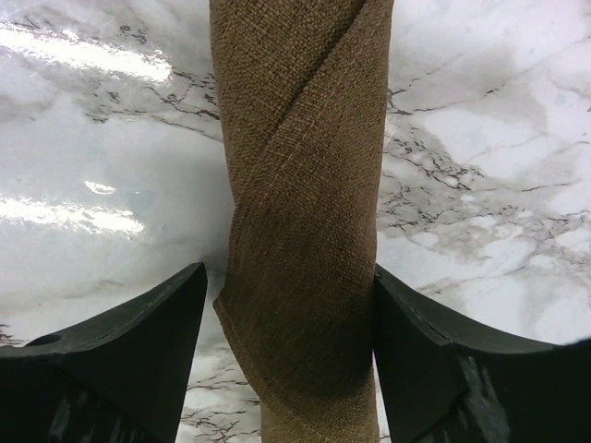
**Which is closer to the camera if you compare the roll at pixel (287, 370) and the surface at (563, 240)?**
The roll at pixel (287, 370).

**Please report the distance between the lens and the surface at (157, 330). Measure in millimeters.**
Around 100mm.

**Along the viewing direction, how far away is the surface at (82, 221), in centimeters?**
Around 13.5cm.

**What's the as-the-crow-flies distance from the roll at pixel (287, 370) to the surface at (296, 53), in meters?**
Around 0.098m.

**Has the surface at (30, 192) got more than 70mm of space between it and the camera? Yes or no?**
Yes.

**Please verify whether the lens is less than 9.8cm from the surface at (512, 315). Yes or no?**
No.

